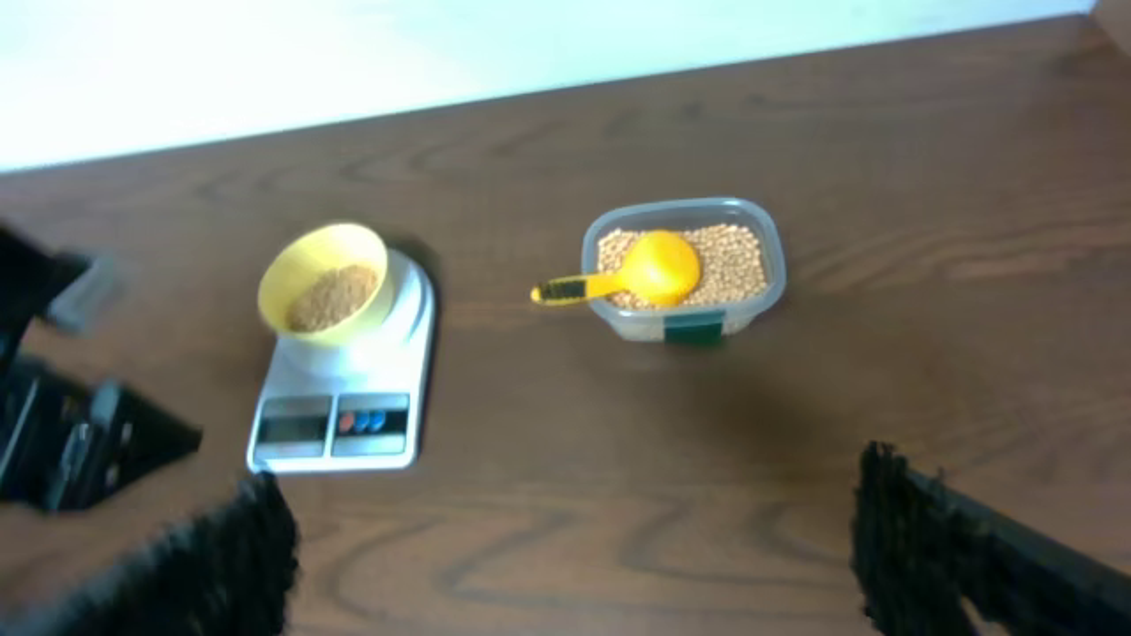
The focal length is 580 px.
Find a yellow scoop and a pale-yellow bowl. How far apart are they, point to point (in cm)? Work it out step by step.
Yellow scoop: at (658, 274), depth ≈ 45.7 cm
Pale-yellow bowl: at (340, 246), depth ≈ 53.8 cm
Difference across the image ≈ 28.6 cm
Depth difference = 53.8 - 45.7 = 8.1 cm
Distance = sqrt(difference across the image^2 + depth difference^2) = sqrt(28.6^2 + 8.1^2) = 29.7 cm
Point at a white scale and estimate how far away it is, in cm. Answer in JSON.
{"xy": [340, 407], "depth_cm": 50.3}
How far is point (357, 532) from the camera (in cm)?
46.2
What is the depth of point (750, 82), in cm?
67.0
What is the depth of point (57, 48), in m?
0.663
